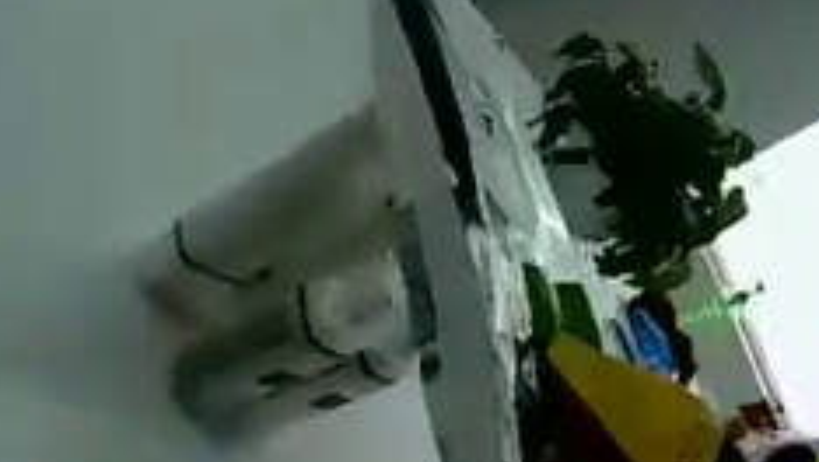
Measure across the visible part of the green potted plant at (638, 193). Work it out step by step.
Real size ≈ 31.6 cm
Edges: (630, 280), (651, 64)
Size in the image = √((651 - 630)² + (280 - 64)²) = 217 px
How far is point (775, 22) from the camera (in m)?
2.714
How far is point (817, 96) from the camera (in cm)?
253.9
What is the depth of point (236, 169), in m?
0.430
